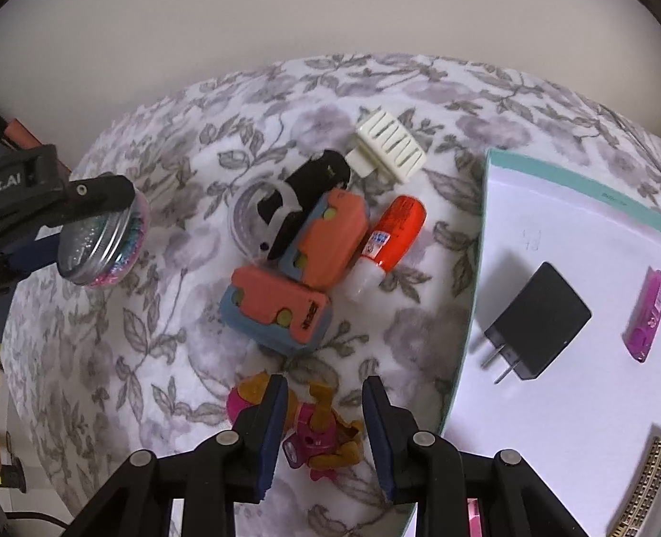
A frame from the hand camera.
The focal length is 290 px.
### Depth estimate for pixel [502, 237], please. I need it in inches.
Roughly 6.7 in from the viewpoint.

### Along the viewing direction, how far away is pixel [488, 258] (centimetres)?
It's roughly 16.8 cm from the lens.

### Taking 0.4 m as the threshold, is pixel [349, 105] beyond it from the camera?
No

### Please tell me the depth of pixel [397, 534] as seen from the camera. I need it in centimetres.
Approximately 11.2 cm.

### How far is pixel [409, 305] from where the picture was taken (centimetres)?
About 17.2 cm.

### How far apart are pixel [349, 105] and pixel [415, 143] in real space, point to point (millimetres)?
I get 112 mm.

